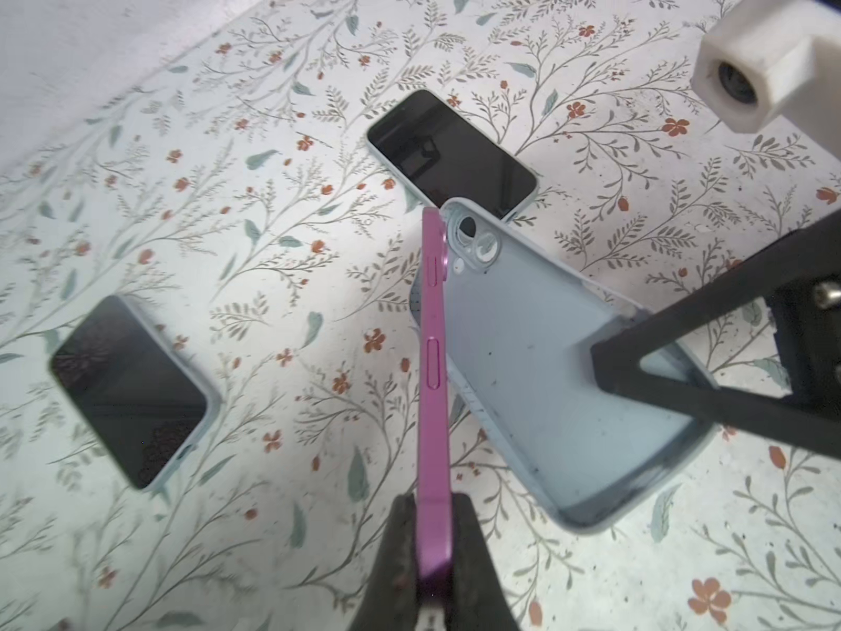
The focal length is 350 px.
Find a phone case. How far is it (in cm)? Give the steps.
Position in the image: (593, 448)
Edges: (468, 406), (619, 296)
Size in the image = sqrt((619 - 468)**2 + (406 - 296)**2) = 187 px
True size ~ 7.7 cm
Depth = focal length * true size / size in the image = 350 * 7.7 / 187 = 14.4 cm
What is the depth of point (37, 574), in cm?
23.6
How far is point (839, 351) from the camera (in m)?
0.095
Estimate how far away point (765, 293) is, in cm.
10.2
